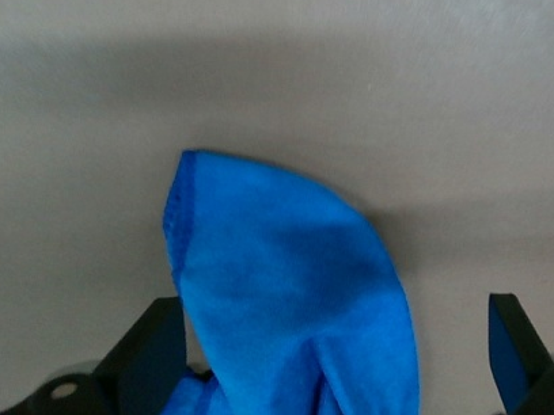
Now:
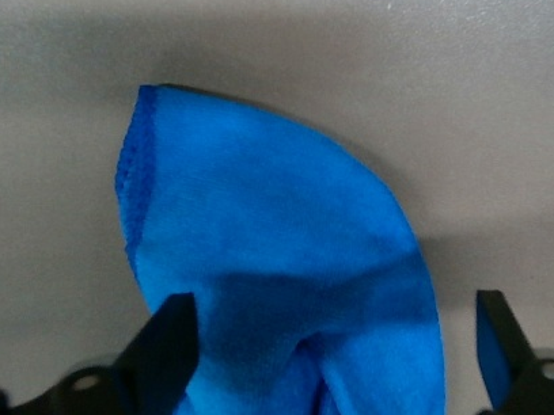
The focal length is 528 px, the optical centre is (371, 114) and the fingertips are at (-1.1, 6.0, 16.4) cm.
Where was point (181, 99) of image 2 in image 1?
[213, 161]
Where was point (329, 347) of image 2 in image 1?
[326, 347]
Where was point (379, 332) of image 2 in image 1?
[365, 336]
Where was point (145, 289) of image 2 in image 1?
[187, 304]
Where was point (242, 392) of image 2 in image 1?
[262, 379]
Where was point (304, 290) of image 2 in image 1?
[307, 304]
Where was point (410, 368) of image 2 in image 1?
[390, 364]
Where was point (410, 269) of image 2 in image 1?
[388, 287]
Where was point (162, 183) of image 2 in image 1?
[199, 224]
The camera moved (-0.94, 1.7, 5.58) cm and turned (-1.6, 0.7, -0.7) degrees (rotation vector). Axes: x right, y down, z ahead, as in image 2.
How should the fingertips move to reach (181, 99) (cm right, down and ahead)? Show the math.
In image 1: (213, 161)
Lens distortion: small
Without the rotation = (213, 161) rotated by (1.6, -0.7, 0.7) degrees = (206, 144)
Parallax in y = 144 − 99 = 45 px
Pixels from centre = 144 − 114 = 30 px
Depth = (focal length × move down − pixels from centre × move ahead) ÷ parallax = (528 × 1.7 − 30 × 5.58) ÷ 45 = (897.6 − 167.4) ÷ 45 = 730.2 ÷ 45 = 16.2 cm
Right of the camera = (x − centre x) × depth ÷ focal length = (181 − 371) × 16.2 ÷ 528 = -5.8 cm
Down from the camera = (y − centre y) × depth ÷ focal length = (99 − 114) × 16.2 ÷ 528 = -0.5 cm
Offset = (right, down, depth) − fingertips = (-5.8, -0.5, 16.2) − (-1.1, 6.0, 16.4) = (-4.7, -6.5, -0.2) cm
If I closed now, would that point be between the fingertips? no
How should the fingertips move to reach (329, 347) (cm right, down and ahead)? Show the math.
In image 1: (326, 347)
Lens distortion: small, but there's too little parallax to triangulate reliably
Depth ≈ 16.1 cm
Right of the camera = (x − centre x) × depth ÷ focal length = (329 − 371) × 16.1 ÷ 528 = -1.3 cm
Down from the camera = (y − centre y) × depth ÷ focal length = (347 − 114) × 16.1 ÷ 528 = 7.1 cm
Offset = (right, down, depth) − fingertips = (-1.3, 7.1, 16.1) − (-1.1, 6.0, 16.4) = (-0.2, 1.1, -0.3) cm
If I closed now, would that point be between the fingertips? maybe
